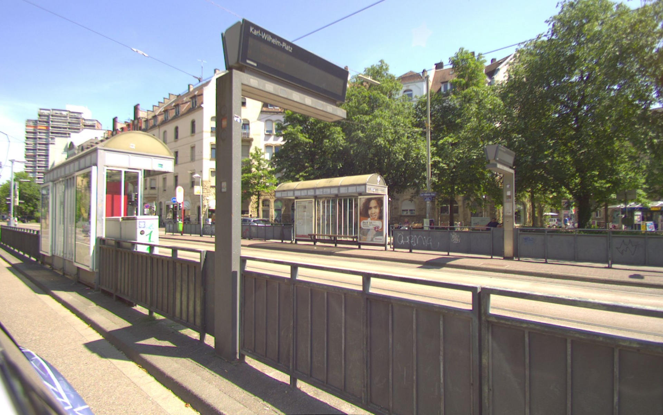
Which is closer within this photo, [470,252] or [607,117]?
[470,252]

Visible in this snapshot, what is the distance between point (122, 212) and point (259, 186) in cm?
3467

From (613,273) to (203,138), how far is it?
43.6m

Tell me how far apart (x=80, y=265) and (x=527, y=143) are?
62.4 feet

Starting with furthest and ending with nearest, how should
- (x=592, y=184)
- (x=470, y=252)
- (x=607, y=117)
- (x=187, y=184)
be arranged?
(x=187, y=184) → (x=592, y=184) → (x=607, y=117) → (x=470, y=252)

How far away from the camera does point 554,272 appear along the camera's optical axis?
8073mm

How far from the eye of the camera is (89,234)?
6162mm

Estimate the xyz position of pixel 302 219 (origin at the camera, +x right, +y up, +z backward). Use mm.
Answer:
(-1147, -585, -16443)

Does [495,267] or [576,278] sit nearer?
[576,278]

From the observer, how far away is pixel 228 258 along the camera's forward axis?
40.3ft

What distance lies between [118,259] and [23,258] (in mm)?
9574

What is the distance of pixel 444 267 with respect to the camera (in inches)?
383

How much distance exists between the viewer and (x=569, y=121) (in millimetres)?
20118

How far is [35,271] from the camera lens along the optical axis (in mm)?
8760

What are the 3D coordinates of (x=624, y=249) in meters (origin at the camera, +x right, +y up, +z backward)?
(7.53, -1.07, -8.69)

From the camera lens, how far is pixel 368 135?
899 inches

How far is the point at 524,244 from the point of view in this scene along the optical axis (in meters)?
10.2

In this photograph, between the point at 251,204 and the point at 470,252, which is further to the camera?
the point at 251,204

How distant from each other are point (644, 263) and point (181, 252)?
15.2m

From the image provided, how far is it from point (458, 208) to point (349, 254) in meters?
37.1

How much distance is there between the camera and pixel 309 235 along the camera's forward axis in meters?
15.5

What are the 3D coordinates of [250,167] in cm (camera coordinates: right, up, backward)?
(-910, 454, -4148)

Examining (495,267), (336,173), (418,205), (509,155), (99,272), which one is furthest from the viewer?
(418,205)
